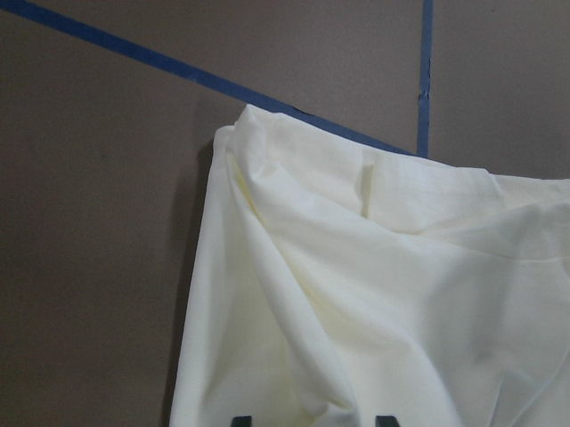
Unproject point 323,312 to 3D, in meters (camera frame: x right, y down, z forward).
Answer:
(0.021, 0.053, 0.227)

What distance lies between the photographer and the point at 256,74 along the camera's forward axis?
0.265 metres

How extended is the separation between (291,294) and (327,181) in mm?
80

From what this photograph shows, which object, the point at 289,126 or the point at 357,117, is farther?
the point at 357,117

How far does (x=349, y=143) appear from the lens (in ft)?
0.874

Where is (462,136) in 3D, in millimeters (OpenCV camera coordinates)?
(139, -63, 326)

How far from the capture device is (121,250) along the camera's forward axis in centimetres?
20.7

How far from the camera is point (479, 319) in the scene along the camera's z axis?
0.894 ft

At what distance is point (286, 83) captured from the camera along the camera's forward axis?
272 mm

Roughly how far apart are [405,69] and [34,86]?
252mm

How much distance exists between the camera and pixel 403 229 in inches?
10.43

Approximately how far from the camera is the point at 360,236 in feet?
0.796

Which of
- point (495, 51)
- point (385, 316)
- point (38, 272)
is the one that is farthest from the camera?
point (495, 51)

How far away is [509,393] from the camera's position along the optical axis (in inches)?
10.47

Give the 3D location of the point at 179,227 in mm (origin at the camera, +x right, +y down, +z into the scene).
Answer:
(-56, 6, 221)

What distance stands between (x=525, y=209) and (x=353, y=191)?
147 mm

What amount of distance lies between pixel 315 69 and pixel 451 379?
219 mm

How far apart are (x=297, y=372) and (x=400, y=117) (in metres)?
0.197

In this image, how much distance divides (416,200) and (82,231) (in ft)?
0.660

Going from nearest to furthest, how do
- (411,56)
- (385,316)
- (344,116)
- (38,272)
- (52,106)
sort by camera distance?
(38,272), (52,106), (385,316), (344,116), (411,56)

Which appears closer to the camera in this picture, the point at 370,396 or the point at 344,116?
the point at 370,396

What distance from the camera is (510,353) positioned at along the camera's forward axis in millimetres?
275

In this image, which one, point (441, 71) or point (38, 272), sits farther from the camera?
point (441, 71)
